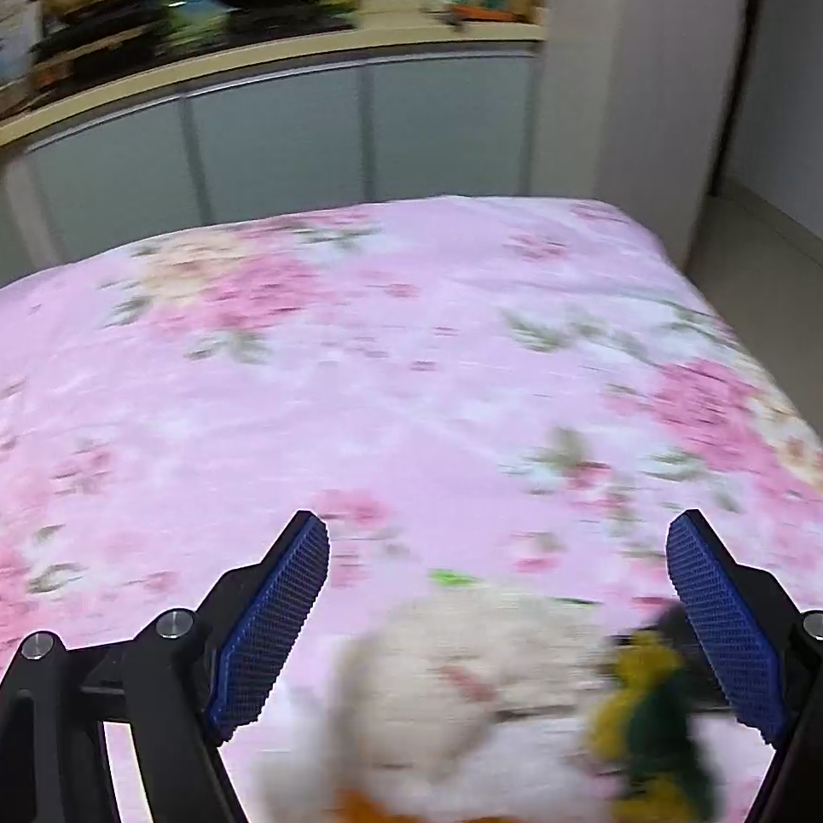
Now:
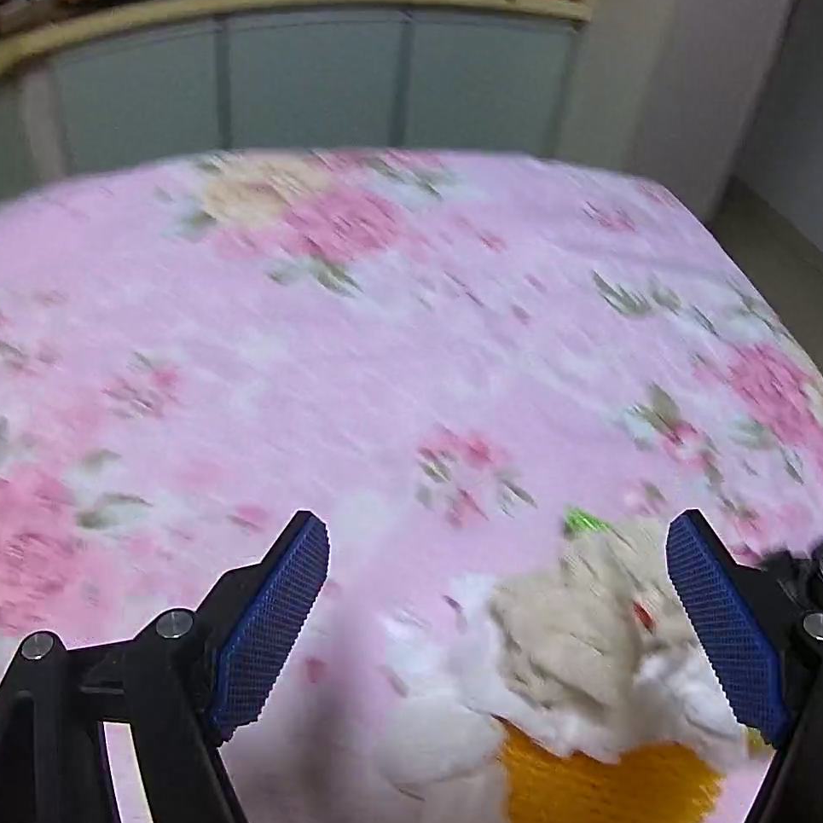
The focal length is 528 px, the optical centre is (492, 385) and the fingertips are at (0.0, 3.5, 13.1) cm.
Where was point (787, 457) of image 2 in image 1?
[719, 486]
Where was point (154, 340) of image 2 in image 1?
[93, 422]
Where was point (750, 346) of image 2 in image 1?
[683, 366]
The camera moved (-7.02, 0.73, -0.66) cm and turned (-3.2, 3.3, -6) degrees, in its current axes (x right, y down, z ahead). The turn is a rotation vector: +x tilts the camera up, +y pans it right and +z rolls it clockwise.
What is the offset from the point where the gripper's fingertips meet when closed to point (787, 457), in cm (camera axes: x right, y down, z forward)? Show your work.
Same point in image 1: (719, 486)
Lens distortion: too large to triangulate
Depth ≈ 25.9 cm
Right of the camera ≈ 16.4 cm
Down from the camera ≈ 4.0 cm
From the fingertips = (right, down, depth) - fingertips = (16.4, 4.0, 25.9) - (0.0, 3.5, 13.1) = (16.4, 0.5, 12.8) cm
Between the fingers? no
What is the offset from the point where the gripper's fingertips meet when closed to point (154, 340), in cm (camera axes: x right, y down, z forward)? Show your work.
Same point in image 1: (93, 422)
Lens distortion: too large to triangulate
Depth ≈ 23.5 cm
Right of the camera ≈ -17.8 cm
Down from the camera ≈ -2.3 cm
From the fingertips = (right, down, depth) - fingertips = (-17.8, -2.3, 23.5) - (0.0, 3.5, 13.1) = (-17.8, -5.8, 10.4) cm
Between the fingers? no
